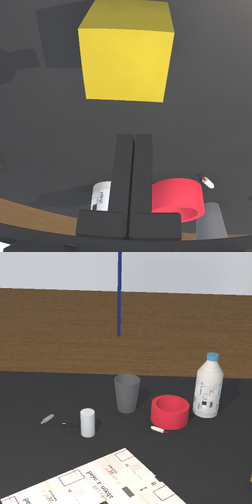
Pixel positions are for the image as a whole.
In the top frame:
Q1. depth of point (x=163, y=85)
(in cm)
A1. 15.4 centimetres.

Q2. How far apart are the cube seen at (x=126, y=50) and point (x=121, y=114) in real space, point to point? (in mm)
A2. Around 129 millimetres, point to point.

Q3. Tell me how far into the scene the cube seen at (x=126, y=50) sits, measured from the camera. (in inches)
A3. Roughly 5.3 inches from the viewpoint.

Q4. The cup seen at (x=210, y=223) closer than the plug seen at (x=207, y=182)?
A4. No.

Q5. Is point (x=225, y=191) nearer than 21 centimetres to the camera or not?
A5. No.

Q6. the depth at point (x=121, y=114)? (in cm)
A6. It's 26.0 centimetres away.

